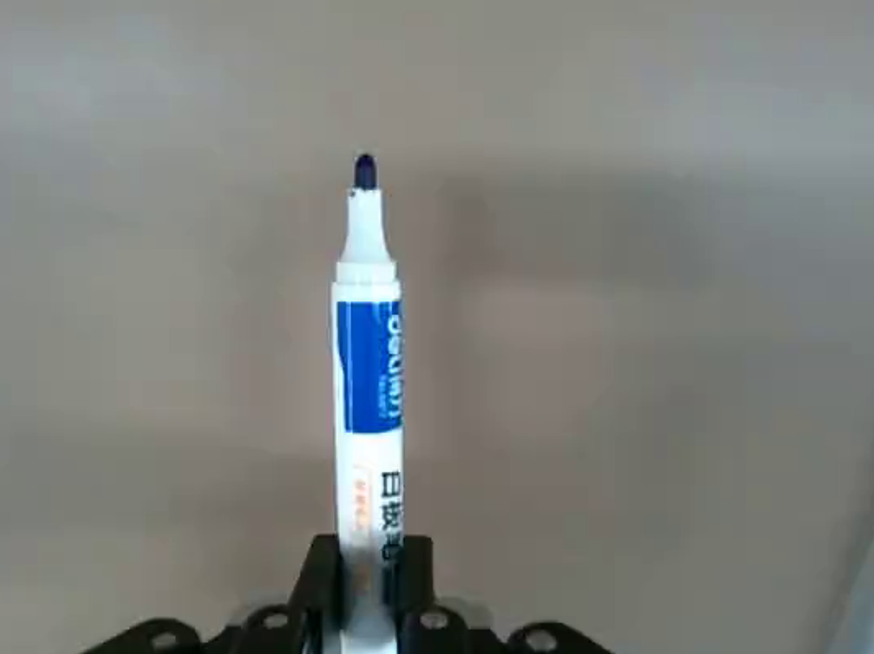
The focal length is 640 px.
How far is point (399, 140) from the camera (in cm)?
18.4
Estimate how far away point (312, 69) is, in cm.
17.6
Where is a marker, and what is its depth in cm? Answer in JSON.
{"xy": [366, 289], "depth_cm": 12.7}
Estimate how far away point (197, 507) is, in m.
0.213
